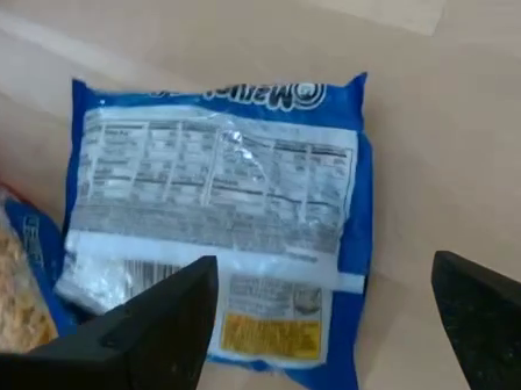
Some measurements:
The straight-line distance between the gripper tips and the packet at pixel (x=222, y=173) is 63 millimeters.
